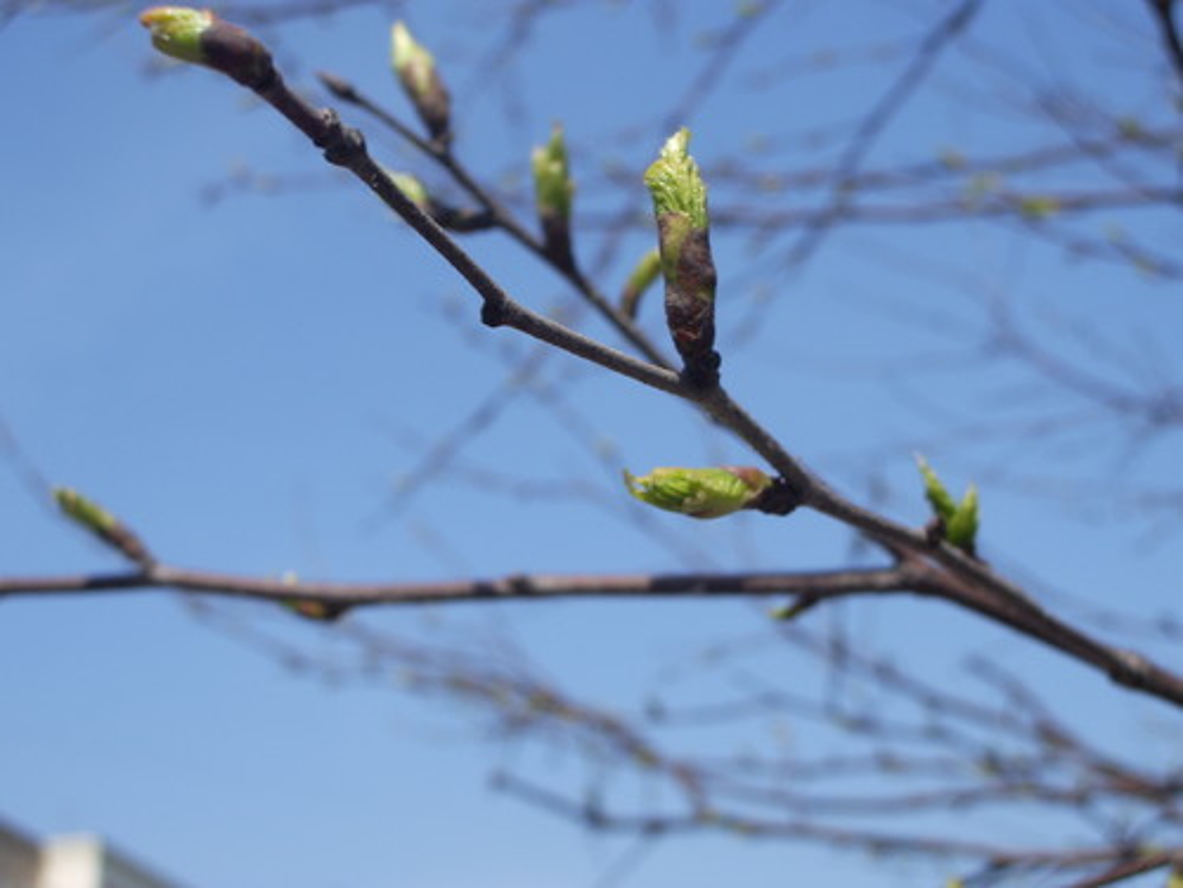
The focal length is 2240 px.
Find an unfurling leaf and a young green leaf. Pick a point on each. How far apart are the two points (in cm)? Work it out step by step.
Unfurling leaf: at (701, 488), depth ≈ 13.2 cm
Young green leaf: at (684, 256), depth ≈ 11.9 cm
Difference in the image plane ≈ 1.3 cm
Depth difference = 13.2 - 11.9 = 1.3 cm
Total distance = √(difference in the image plane² + depth difference²) = √(1.3² + 1.3²) = 1.8 cm
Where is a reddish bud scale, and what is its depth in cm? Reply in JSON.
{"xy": [237, 55], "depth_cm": 11.0}
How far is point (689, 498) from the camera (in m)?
0.132
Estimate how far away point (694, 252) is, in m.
0.119
